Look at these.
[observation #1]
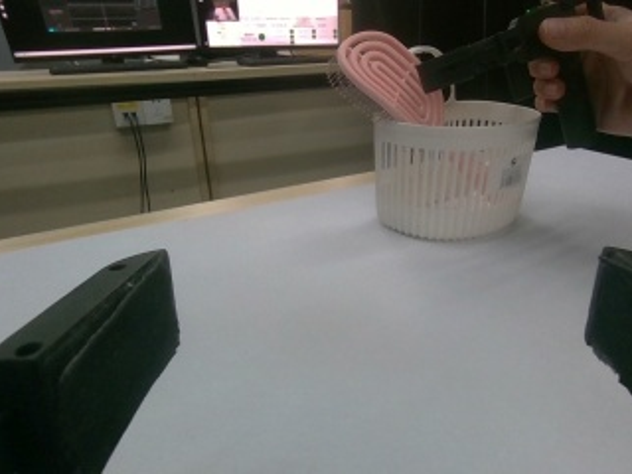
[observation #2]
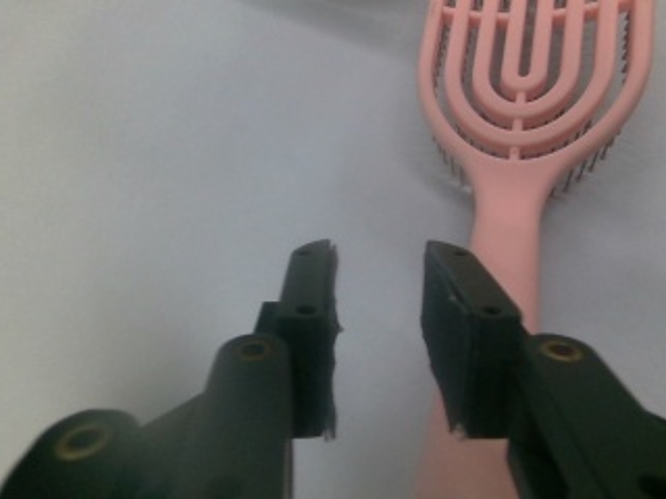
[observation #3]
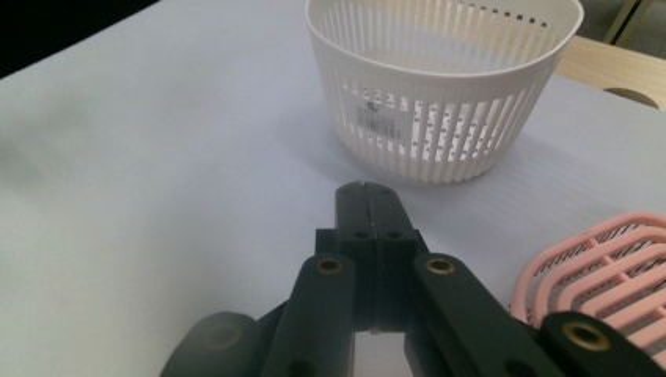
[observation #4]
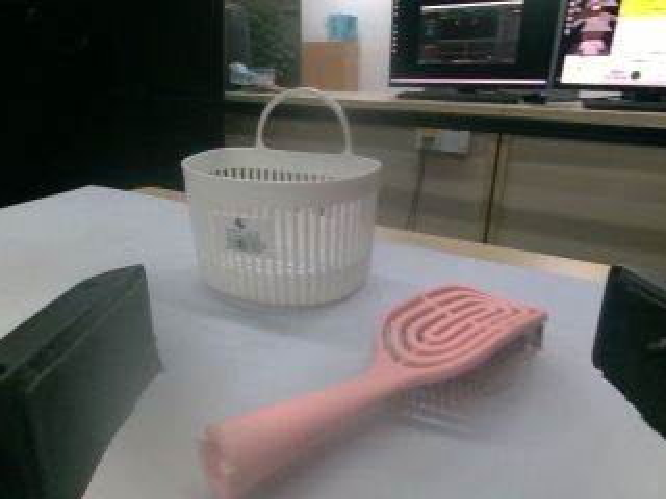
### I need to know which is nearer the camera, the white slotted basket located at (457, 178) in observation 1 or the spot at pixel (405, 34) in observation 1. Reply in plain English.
Looks like the white slotted basket located at (457, 178) in observation 1.

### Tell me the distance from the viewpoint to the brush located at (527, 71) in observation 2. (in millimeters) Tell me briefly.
154 millimetres.

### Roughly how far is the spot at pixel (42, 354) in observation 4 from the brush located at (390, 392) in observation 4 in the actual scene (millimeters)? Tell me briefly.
Somewhere around 188 millimetres.

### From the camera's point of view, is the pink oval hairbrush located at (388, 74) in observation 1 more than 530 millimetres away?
Nope

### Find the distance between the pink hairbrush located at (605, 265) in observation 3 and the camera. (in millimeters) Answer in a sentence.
The depth is 167 millimetres.

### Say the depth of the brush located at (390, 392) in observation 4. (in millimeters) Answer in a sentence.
I'd estimate 226 millimetres.

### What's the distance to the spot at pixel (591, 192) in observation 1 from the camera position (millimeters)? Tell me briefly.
Close to 472 millimetres.

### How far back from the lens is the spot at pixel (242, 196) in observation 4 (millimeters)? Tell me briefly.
Somewhere near 310 millimetres.

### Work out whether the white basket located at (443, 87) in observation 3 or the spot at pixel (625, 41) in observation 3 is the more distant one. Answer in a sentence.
That's the spot at pixel (625, 41) in observation 3.

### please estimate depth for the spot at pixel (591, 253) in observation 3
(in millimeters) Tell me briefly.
170 millimetres from the camera.

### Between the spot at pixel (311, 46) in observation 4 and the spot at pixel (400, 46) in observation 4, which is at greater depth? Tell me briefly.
Farther: the spot at pixel (311, 46) in observation 4

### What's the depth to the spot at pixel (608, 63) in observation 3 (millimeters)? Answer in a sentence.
It's roughly 330 millimetres from the lens.

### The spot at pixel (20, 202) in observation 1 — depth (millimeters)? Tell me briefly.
Around 1291 millimetres.

